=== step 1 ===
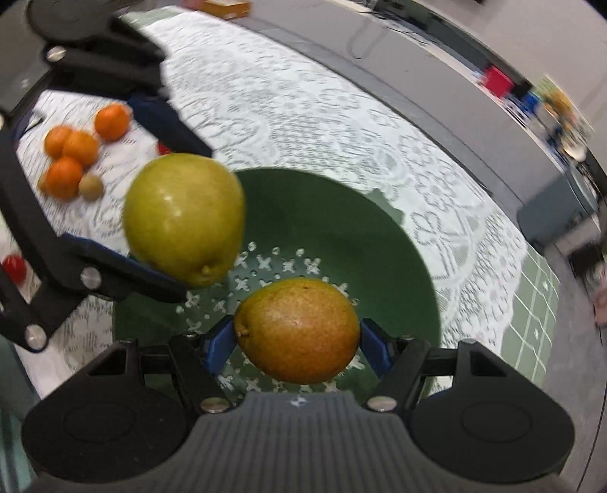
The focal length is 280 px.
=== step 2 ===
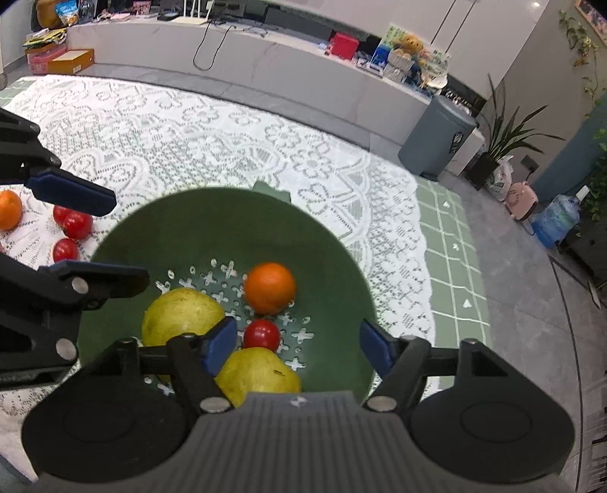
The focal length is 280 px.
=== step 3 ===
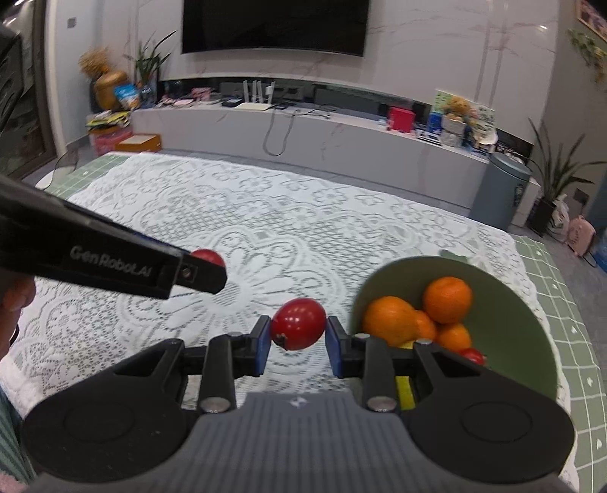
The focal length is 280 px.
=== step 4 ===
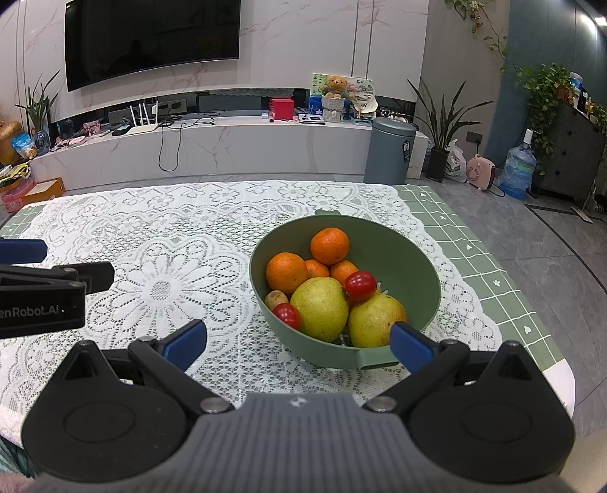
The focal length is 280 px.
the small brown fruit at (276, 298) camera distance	28.9 cm.
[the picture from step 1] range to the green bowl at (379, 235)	20.0 cm.
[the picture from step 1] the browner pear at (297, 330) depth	11.4 cm.
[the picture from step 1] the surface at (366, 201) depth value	19.4 cm.
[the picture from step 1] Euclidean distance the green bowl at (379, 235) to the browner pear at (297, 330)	11.3 cm.
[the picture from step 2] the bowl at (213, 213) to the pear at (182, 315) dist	8.7 cm.
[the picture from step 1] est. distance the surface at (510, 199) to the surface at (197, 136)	152.1 cm.
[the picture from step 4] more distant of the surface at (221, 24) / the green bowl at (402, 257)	The surface at (221, 24).
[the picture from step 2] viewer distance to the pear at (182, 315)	16.9 cm.
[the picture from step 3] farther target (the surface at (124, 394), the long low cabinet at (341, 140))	The long low cabinet at (341, 140).
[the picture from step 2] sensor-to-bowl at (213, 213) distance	21.8 cm.
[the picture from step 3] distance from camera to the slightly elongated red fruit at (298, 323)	13.9 cm.
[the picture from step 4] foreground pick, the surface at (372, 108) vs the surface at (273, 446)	The surface at (273, 446).
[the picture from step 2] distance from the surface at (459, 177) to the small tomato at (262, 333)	176.0 cm.
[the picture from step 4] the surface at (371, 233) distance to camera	35.3 cm.
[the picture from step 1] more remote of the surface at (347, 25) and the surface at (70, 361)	The surface at (347, 25).
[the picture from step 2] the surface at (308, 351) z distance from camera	23.5 cm.
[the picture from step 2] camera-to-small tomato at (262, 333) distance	21.1 cm.
